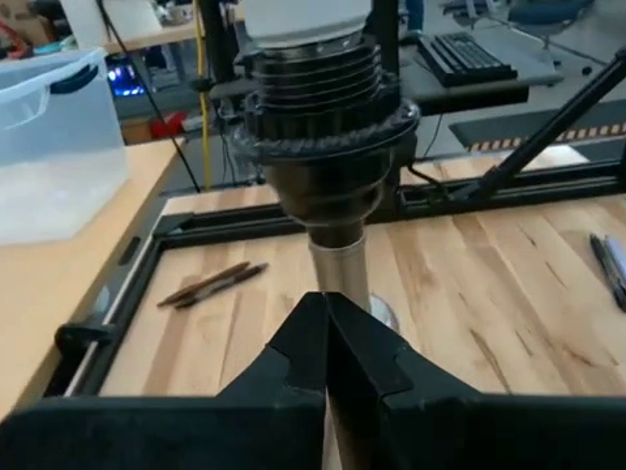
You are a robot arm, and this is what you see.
* **farther of the spot at 467,54 and the spot at 80,315:** the spot at 467,54
* **camera-nearest of the spot at 151,324 and the spot at 262,371:** the spot at 262,371
* **farther target (the spot at 624,312, the spot at 342,317):** the spot at 624,312
* **depth at the spot at 121,146:** 34.3 inches
